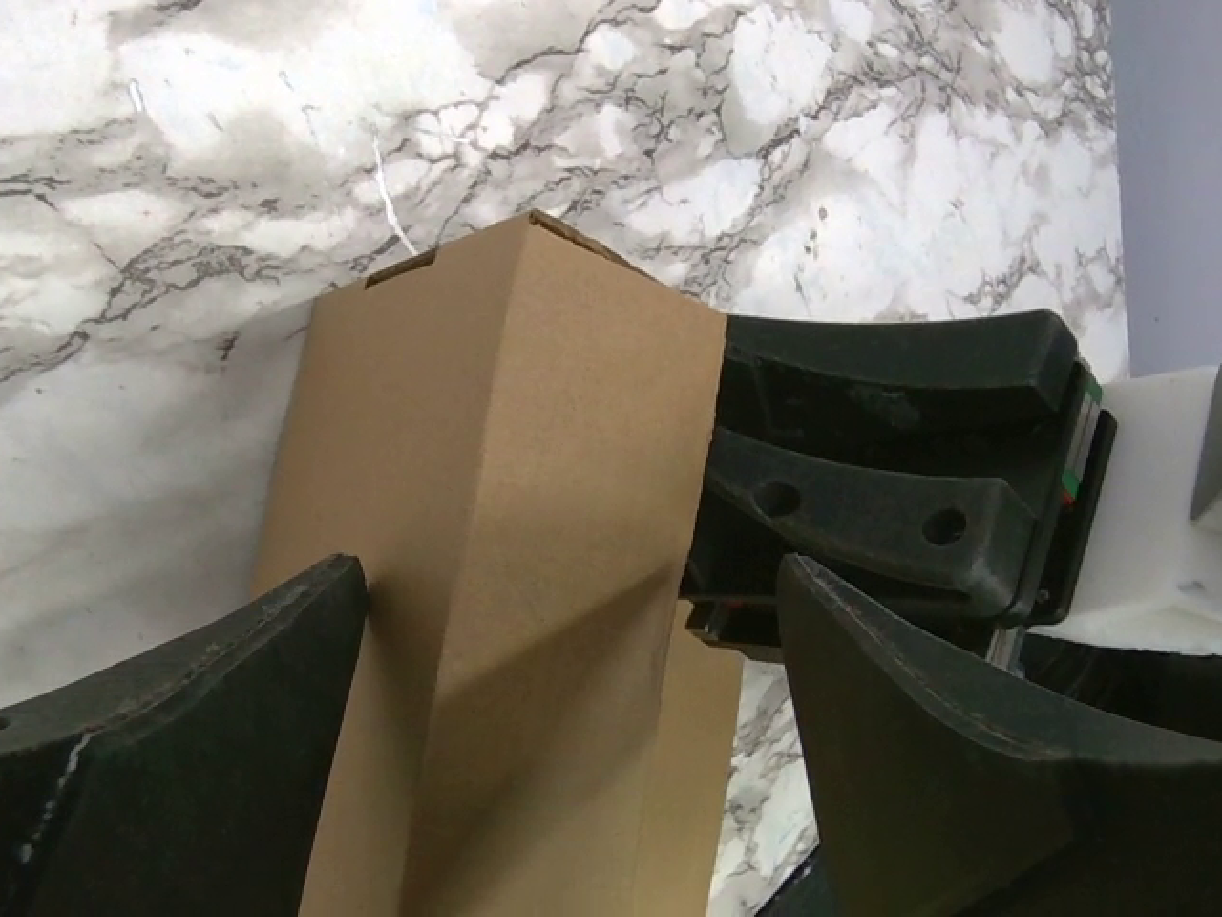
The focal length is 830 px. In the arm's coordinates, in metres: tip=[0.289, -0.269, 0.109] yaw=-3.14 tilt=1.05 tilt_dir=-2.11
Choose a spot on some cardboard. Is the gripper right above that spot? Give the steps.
Cardboard: at (491, 457)
Spot straight below the gripper: (340, 529)
Offset right in the picture ≈ -0.018 m (measured in the arm's xy plane; from this camera angle, the point appears right of the landing spot)
Offset up in the picture ≈ 0.021 m
Picture right, in the arm's axes = (cos(yaw), sin(yaw)) = (cos(-3.14), sin(-3.14)) = (-1.000, -0.002)
Picture up, in the arm's axes = (-sin(yaw), cos(yaw)) = (0.002, -1.000)
Move = offset right × picture right + offset up × picture up = -0.018 × (-1.000, -0.002) + 0.021 × (0.002, -1.000) = (0.018, -0.021) m
Target = tip + move = (0.289, -0.269) + (0.018, -0.021) = (0.307, -0.290) m
Distance to move = √(0.018² + (-0.021)²) = 0.028 m
Lined up (within 0.02 m)? 0.028 ≥ 0.02, so no
